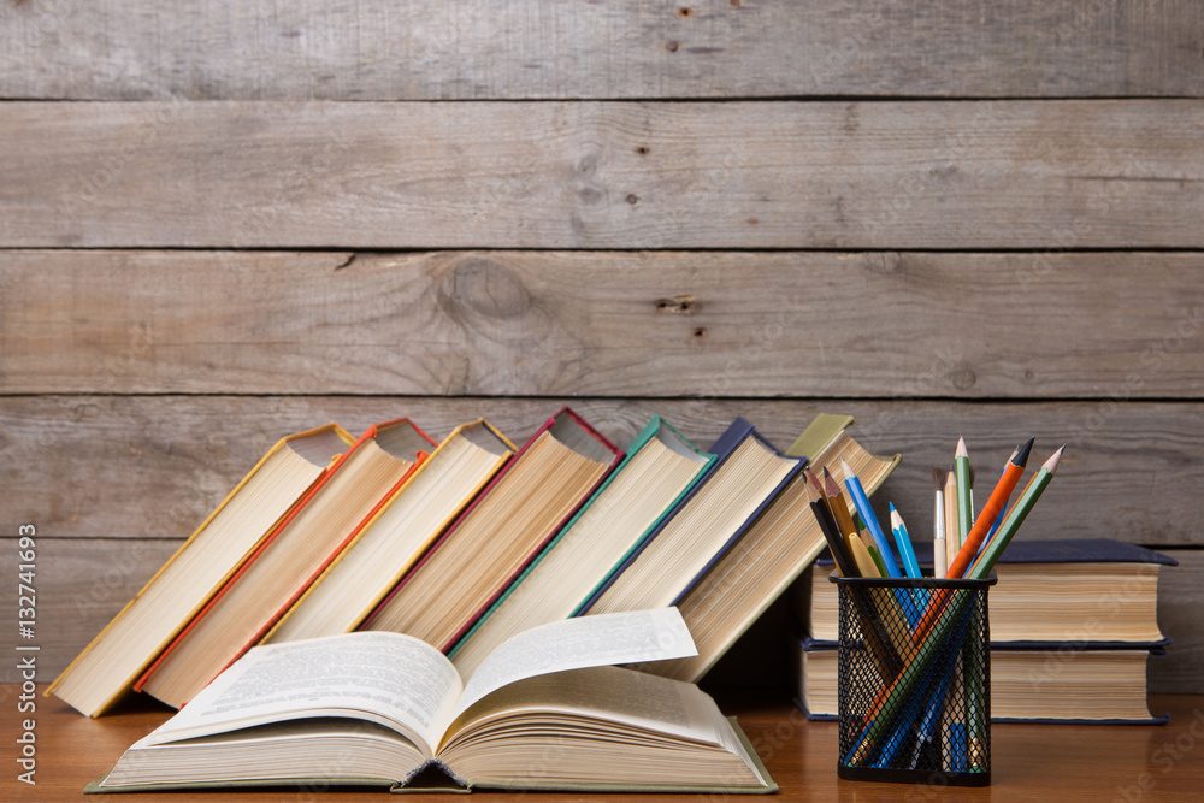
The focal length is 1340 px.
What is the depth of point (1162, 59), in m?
0.847
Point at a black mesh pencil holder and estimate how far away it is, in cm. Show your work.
Position in the image: (915, 682)
Edge pixels: (908, 580), (922, 783)
Size in pixels = √((922 − 908)² + (783 − 580)²) = 203 px
True size ≈ 8.7 cm
Distance = focal length × true size ÷ size in pixels = 1340 × 8.7 ÷ 203 = 57.4 cm
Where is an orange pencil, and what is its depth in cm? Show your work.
Position in the image: (990, 512)
Edge pixels: (951, 578), (1033, 438)
Size in pixels = √((1033 − 951)² + (578 − 438)²) = 162 px
True size ≈ 7.0 cm
Distance = focal length × true size ÷ size in pixels = 1340 × 7.0 ÷ 162 = 57.9 cm
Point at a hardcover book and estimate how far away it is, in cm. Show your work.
Position in the image: (453, 715)
Edge pixels: (92, 787), (718, 710)
Size in pixels = √((718 − 92)² + (787 − 710)²) = 631 px
True size ≈ 27.1 cm
Distance = focal length × true size ÷ size in pixels = 1340 × 27.1 ÷ 631 = 57.5 cm
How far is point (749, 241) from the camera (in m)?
0.859
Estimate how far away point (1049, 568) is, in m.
0.705
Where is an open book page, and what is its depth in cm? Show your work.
Position in the image: (598, 734)
Edge pixels: (449, 730), (738, 739)
Size in pixels = √((738 − 449)² + (739 − 730)²) = 289 px
True size ≈ 12.4 cm
Distance = focal length × true size ÷ size in pixels = 1340 × 12.4 ÷ 289 = 57.5 cm
